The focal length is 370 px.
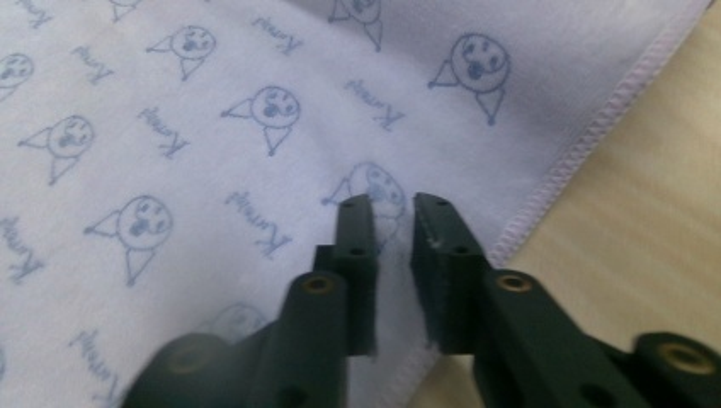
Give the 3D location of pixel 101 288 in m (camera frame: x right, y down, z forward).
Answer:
(-0.077, 0.025, 0.109)

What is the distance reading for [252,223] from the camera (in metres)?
0.111

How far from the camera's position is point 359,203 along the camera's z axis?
0.097 meters

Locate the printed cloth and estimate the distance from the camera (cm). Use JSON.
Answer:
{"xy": [391, 218], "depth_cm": 10.3}

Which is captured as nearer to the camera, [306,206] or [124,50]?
[306,206]

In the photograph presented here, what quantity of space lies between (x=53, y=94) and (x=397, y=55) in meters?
0.140

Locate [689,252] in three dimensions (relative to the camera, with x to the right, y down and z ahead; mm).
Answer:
(96, 14, 107)

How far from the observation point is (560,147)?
103 millimetres

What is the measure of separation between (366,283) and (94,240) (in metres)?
0.098

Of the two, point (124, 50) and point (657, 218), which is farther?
point (124, 50)

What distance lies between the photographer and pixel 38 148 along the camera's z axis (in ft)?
0.462

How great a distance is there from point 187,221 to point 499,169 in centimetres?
9.6

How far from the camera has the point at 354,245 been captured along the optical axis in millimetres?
78

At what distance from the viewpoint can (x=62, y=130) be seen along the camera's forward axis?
14.3 cm

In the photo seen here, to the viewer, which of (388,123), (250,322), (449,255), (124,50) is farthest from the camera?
(124,50)

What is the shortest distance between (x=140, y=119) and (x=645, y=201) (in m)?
0.179

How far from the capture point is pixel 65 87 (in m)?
0.151

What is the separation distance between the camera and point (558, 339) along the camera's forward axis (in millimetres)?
54
